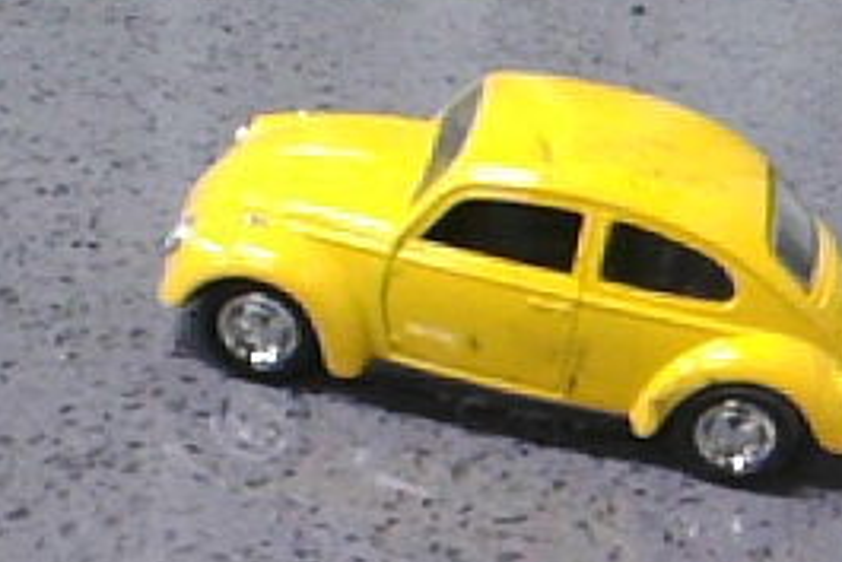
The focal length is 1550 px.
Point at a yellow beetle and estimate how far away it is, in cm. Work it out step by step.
Pixel: (560, 239)
Edge pixels: (522, 394), (590, 84)
Apparent size = √((590 - 522)² + (394 - 84)²) = 317 px
Actual size ≈ 4.5 cm
Distance from the camera = focal length × actual size / apparent size = 1550 × 4.5 / 317 = 22.0 cm
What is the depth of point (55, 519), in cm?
19.4
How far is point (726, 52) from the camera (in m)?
0.345
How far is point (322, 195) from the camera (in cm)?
21.1
